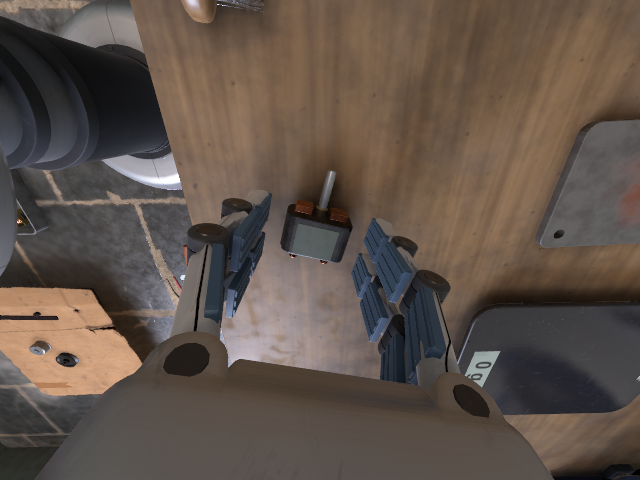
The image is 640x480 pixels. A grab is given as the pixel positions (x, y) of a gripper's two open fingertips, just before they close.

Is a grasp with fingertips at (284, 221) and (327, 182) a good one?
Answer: No

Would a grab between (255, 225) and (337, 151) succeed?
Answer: No

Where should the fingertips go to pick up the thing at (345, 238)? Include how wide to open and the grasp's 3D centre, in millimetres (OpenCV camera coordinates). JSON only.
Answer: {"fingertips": [[274, 196], [366, 221]], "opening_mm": 68, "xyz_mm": [1, -22, 169]}

